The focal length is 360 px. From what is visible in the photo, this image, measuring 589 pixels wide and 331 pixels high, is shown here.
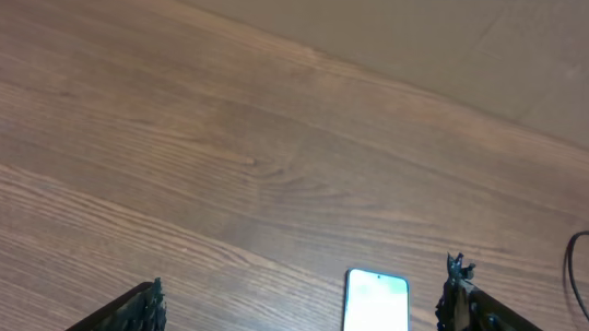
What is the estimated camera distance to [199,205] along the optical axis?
427mm

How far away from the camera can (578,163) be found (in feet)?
1.986

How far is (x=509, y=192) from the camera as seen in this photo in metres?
0.540

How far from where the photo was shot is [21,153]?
1.372 ft

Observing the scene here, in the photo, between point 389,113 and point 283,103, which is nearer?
point 283,103

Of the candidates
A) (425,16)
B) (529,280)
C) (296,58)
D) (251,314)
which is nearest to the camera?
(251,314)

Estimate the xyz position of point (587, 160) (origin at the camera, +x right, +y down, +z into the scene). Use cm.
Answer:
(51.1, -0.9, 61.5)

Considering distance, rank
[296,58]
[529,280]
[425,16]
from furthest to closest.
[296,58] → [425,16] → [529,280]

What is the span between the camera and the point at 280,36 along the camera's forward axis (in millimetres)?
622

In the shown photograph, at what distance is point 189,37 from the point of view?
57.8cm

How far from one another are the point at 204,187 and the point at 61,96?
0.233 meters

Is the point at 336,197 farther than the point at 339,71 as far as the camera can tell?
No

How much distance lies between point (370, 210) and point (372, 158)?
0.276ft

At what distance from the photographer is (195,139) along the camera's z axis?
0.477 metres

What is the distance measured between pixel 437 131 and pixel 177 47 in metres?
0.436

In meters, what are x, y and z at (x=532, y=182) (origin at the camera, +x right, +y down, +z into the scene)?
(0.378, 0.028, 0.559)

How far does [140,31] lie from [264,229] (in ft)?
1.252

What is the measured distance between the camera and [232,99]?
52.6 cm

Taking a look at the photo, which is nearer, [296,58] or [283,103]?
[283,103]

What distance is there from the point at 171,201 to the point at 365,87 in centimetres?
36.2

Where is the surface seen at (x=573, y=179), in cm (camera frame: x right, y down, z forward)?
(46.0, 2.4, 58.2)

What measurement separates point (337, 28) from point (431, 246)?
0.368 metres

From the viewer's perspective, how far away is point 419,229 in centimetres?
47.2
